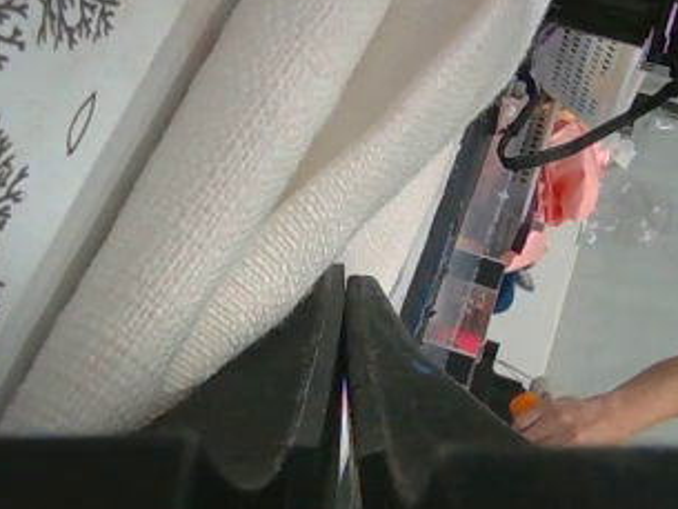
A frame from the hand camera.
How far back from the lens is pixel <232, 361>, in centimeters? ~10.2 centimeters
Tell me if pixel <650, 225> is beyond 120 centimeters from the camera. yes
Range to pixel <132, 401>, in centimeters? ~8.7 centimeters
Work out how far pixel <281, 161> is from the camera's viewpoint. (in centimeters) ~9.5 centimeters
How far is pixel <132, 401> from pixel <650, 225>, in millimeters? ~2734 millimeters
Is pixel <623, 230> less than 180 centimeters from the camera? no
